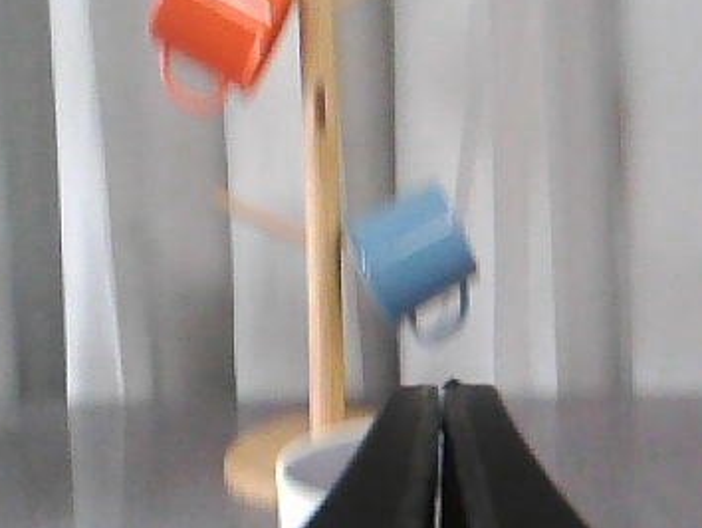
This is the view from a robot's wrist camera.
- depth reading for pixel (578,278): 762 mm
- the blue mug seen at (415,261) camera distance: 586 mm
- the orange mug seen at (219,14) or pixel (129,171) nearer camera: the orange mug seen at (219,14)
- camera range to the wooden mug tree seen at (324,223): 608 mm
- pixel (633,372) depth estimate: 759 mm
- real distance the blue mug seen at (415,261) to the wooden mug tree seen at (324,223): 64 mm
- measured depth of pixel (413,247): 587 mm
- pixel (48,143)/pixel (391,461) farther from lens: pixel (48,143)
